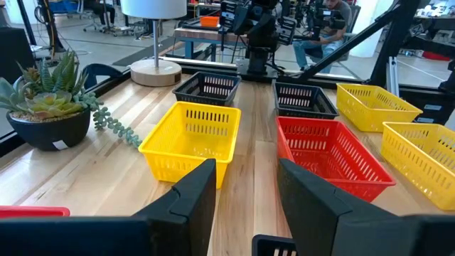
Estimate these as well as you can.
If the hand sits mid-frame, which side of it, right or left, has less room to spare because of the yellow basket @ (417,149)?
Right.
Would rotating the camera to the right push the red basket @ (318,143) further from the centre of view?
No.
